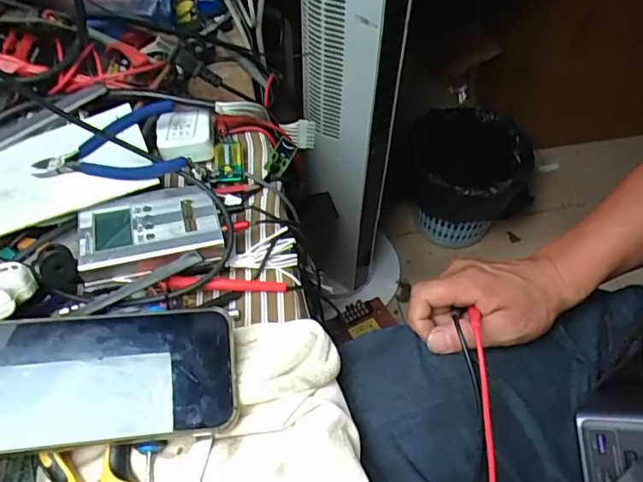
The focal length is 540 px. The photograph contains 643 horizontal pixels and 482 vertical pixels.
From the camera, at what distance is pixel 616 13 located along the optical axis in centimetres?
121.7

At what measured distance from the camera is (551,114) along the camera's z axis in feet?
4.36

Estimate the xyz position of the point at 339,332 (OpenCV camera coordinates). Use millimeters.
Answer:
(33, 166, 968)

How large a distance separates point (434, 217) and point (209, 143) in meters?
0.76

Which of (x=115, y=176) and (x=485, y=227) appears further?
(x=485, y=227)

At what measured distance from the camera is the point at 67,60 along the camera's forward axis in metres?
0.45

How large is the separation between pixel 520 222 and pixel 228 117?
0.95 metres

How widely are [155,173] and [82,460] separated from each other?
203mm

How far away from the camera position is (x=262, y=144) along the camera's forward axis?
49.7 cm

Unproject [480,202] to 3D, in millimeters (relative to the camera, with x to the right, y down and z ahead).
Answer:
(310, -76, 1049)

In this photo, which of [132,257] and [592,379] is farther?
[592,379]

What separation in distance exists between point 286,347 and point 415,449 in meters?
0.12

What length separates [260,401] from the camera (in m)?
0.34

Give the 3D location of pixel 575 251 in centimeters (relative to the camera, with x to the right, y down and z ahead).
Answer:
(20.6, 0.9, 43.6)

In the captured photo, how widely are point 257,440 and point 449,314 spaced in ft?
0.62

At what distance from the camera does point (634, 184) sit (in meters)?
0.44

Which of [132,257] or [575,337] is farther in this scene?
[575,337]

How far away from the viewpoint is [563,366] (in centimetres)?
42.9

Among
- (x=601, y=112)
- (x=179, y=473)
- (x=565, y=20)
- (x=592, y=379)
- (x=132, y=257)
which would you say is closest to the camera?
(x=179, y=473)

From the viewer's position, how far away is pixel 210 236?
0.39 meters

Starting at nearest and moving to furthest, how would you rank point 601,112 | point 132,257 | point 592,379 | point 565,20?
point 132,257, point 592,379, point 565,20, point 601,112

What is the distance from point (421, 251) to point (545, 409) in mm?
827

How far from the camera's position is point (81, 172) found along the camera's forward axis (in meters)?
0.41
